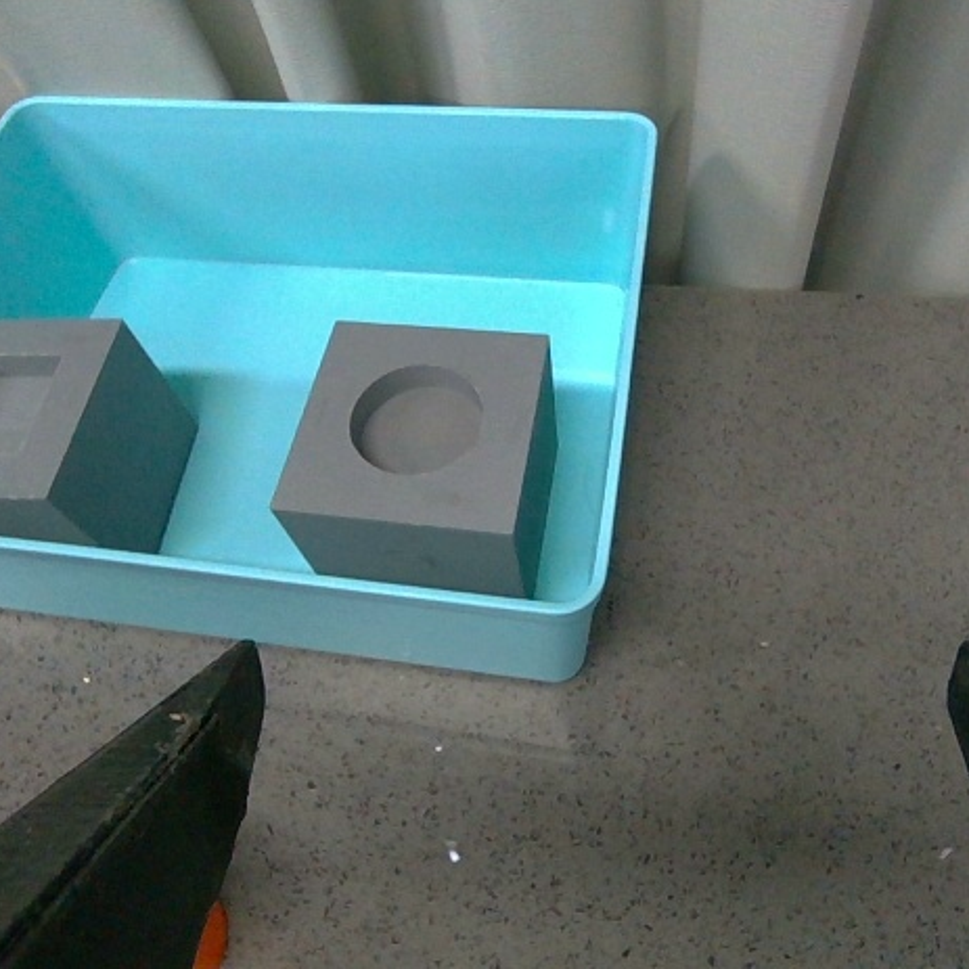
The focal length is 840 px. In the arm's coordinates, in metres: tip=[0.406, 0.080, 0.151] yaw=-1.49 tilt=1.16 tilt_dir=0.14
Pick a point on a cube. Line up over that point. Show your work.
Cube: at (40, 430)
Spot straight below the gripper: (613, 934)
Offset right in the picture ≈ -0.214 m
Offset up in the picture ≈ 0.162 m
Picture right, in the arm's axes = (cos(yaw), sin(yaw)) = (cos(-1.49), sin(-1.49)) = (0.081, -0.997)
Picture up, in the arm's axes = (-sin(yaw), cos(yaw)) = (0.997, 0.081)
Move = offset right × picture right + offset up × picture up = -0.214 × (0.081, -0.997) + 0.162 × (0.997, 0.081) = (0.144, 0.226) m
Goal = tip + move = (0.406, 0.080) + (0.144, 0.226) = (0.550, 0.306) m
Distance to move = √(0.144² + 0.226²) = 0.268 m
Lined up before the move (within 0.02 m)? 0.268 ≥ 0.02, so no
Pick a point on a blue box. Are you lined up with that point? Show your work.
Blue box: at (231, 227)
Spot straight below the gripper: (613, 934)
Offset right in the picture ≈ -0.191 m
Offset up in the picture ≈ 0.334 m
Picture right, in the arm's axes = (cos(yaw), sin(yaw)) = (cos(-1.49), sin(-1.49)) = (0.081, -0.997)
Picture up, in the arm's axes = (-sin(yaw), cos(yaw)) = (0.997, 0.081)
Move = offset right × picture right + offset up × picture up = -0.191 × (0.081, -0.997) + 0.334 × (0.997, 0.081) = (0.318, 0.217) m
Goal = tip + move = (0.406, 0.080) + (0.318, 0.217) = (0.724, 0.297) m
Distance to move = √(0.318² + 0.217²) = 0.385 m
Lined up (within 0.02 m)? 0.385 ≥ 0.02, so no
